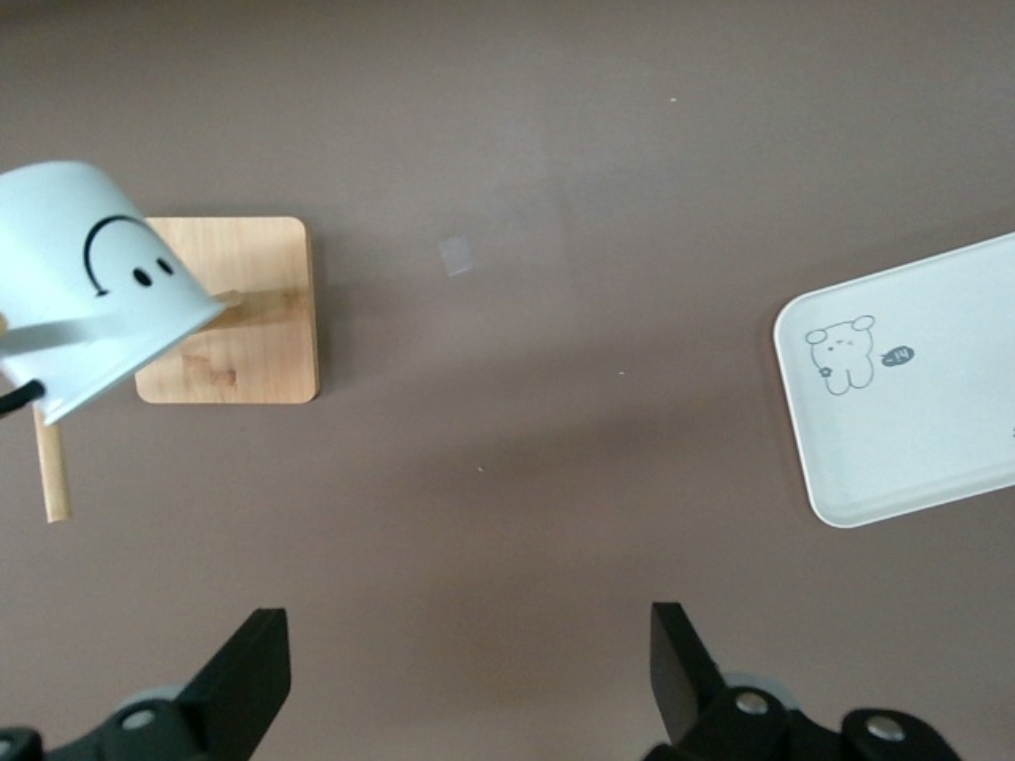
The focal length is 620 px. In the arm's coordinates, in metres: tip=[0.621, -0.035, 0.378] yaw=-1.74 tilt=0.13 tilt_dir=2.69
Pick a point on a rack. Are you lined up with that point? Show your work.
Rack: pixel (254, 317)
Going straight down, the gripper lands at: (516, 365)
Error right in the image ≈ -0.222 m
Error up in the image ≈ 0.047 m
Image right, in the arm's axes = (cos(yaw), sin(yaw)) = (cos(-1.74), sin(-1.74)) = (-0.168, -0.986)
Image up, in the arm's axes = (-sin(yaw), cos(yaw)) = (0.986, -0.168)
Move = error right × image right + error up × image up = -0.222 × (-0.168, -0.986) + 0.047 × (0.986, -0.168) = (0.084, 0.211) m
New position = tip + move = (0.621, -0.035) + (0.084, 0.211) = (0.705, 0.176) m
Length of the move = √(0.084² + 0.211²) = 0.227 m
Lined up (within 0.02 m)? 0.227 ≥ 0.02, so no
